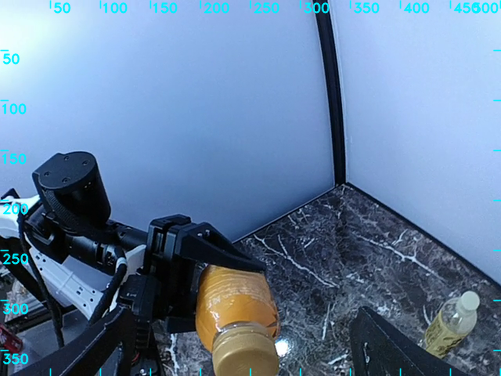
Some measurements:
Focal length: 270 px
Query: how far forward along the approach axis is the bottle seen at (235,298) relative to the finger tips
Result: 6.4 cm
